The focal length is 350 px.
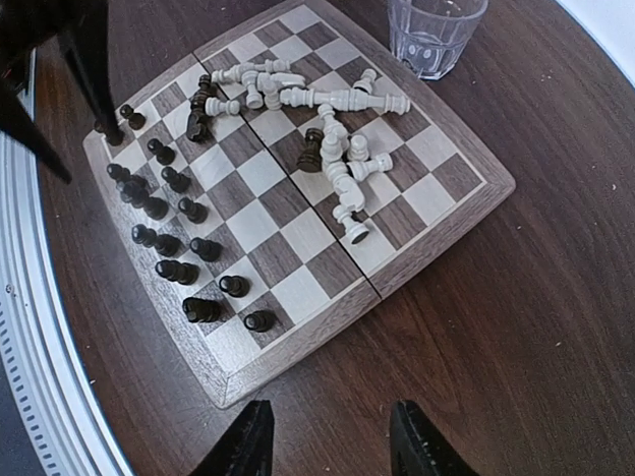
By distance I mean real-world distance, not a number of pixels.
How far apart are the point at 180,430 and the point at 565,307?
1.120 feet

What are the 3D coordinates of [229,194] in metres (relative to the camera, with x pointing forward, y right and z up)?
(0.256, -0.067, 0.033)

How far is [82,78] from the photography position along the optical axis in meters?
0.119

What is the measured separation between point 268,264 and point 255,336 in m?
0.051

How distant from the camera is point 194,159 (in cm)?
26.5

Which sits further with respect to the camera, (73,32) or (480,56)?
(480,56)

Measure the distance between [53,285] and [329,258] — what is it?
282 mm

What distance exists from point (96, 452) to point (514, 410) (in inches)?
14.84

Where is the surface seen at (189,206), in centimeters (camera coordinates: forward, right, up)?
(23.1, -8.9, 2.2)

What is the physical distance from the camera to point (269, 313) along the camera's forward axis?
0.234m

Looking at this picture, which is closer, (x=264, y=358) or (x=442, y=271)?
(x=264, y=358)

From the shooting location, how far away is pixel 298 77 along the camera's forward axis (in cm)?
25.8

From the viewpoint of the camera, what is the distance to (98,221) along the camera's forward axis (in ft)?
0.949

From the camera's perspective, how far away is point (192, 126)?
0.259 meters

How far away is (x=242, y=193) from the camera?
10.04 inches

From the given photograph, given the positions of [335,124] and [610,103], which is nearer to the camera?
[335,124]

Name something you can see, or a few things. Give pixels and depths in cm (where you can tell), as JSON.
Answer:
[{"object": "clear drinking glass", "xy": [433, 23]}, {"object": "board", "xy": [307, 326], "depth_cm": 23.0}]

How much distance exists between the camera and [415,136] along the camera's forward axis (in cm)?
25.6
